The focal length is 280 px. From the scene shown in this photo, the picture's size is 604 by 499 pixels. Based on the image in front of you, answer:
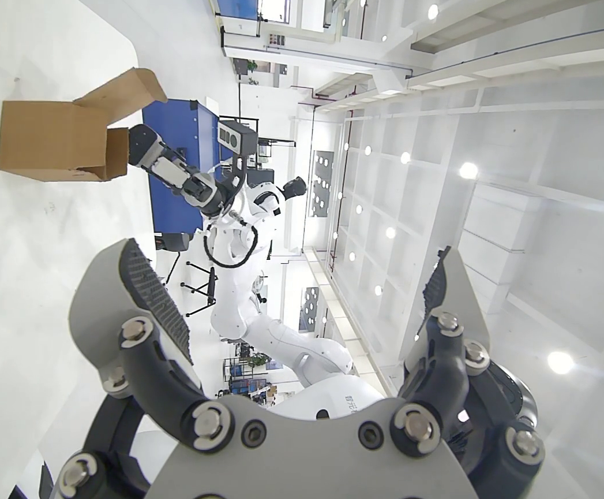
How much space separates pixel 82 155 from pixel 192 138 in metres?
0.577

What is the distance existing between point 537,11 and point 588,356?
383.2 centimetres

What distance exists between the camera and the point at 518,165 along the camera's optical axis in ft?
11.202

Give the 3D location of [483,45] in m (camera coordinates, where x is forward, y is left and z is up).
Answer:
(3.422, -2.456, 2.770)

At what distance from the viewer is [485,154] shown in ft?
12.667

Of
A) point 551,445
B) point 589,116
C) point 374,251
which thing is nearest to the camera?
point 589,116

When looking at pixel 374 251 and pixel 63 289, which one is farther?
pixel 374 251

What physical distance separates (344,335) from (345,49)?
629.7 centimetres

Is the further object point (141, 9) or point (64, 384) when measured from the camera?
point (141, 9)

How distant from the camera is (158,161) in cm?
38.2

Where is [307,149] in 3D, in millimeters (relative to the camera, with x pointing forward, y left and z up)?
(7323, -157, 2683)

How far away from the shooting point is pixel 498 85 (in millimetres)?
3370

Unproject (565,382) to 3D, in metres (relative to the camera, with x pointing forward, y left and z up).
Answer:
(3.018, -3.151, -1.591)

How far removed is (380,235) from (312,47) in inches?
161.31

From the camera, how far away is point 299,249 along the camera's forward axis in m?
7.520

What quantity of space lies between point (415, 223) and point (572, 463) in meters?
3.891

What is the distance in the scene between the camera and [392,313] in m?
5.966

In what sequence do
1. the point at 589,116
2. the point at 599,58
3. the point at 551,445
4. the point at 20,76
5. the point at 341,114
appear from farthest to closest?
the point at 341,114 → the point at 551,445 → the point at 589,116 → the point at 599,58 → the point at 20,76

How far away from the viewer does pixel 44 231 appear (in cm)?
37.6

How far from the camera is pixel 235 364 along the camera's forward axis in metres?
6.261

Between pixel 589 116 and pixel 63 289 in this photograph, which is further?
pixel 589 116

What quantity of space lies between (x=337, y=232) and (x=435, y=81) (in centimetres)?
454.0

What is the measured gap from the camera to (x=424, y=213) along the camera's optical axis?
491.8 cm
